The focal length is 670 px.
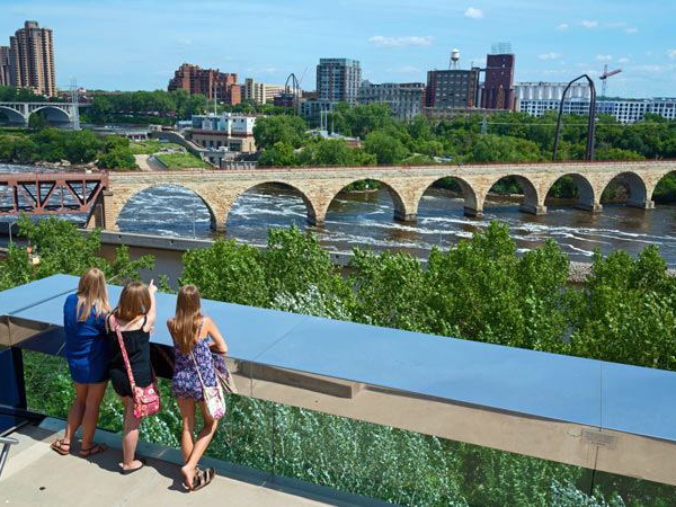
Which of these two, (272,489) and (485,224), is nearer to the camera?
(272,489)

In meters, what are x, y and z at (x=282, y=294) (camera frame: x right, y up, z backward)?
(-1.39, -1.02, -16.75)

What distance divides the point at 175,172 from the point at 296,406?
39910mm

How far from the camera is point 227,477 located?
4.05 meters

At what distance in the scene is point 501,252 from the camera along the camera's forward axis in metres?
22.5

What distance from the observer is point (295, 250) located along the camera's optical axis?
18.5 meters

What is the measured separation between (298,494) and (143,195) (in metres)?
55.0

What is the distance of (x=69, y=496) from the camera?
149 inches

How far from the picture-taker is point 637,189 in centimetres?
5897

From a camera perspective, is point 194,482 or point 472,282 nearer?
point 194,482

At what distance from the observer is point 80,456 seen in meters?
4.22

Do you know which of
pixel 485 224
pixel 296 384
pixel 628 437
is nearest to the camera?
pixel 628 437

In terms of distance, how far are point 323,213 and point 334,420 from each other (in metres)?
43.4

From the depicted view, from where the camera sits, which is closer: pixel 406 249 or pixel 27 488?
pixel 27 488

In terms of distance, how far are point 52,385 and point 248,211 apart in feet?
154

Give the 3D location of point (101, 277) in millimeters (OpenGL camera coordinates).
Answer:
(-1474, -151, -4170)

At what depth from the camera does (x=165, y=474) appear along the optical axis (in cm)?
405

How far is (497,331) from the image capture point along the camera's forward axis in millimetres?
14829

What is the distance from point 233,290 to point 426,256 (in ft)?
71.4

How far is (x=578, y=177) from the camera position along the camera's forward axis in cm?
5584

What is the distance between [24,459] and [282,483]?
1.64 m

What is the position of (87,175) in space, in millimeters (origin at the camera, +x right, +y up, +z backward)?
(-15077, 4711, -40134)

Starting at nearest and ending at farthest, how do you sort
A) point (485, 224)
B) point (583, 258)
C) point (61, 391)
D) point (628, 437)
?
1. point (628, 437)
2. point (61, 391)
3. point (583, 258)
4. point (485, 224)
